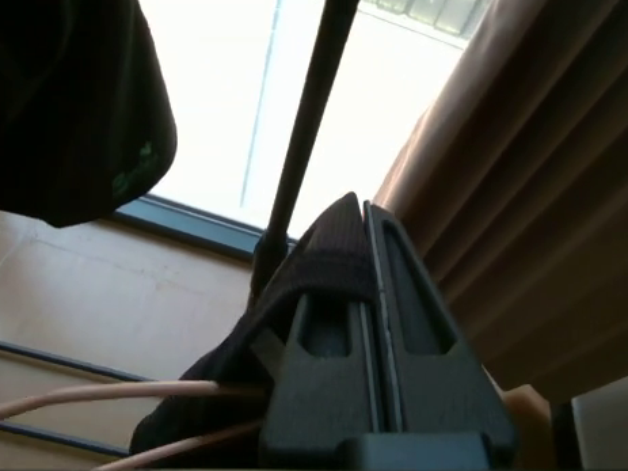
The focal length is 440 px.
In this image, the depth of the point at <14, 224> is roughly 124.8 centimeters.
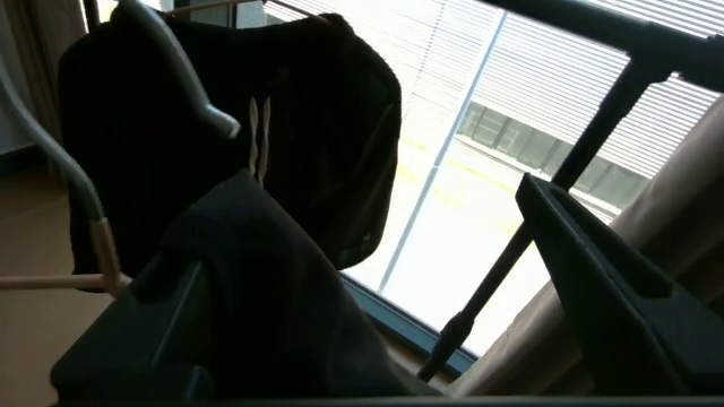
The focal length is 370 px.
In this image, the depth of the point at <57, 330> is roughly 115.8 centimeters.
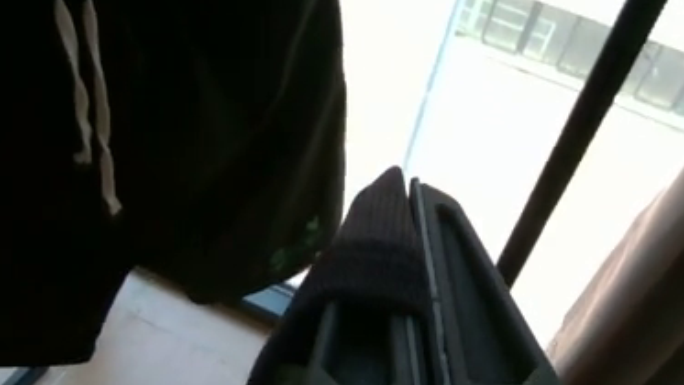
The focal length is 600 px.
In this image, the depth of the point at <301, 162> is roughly 60.5 centimeters.
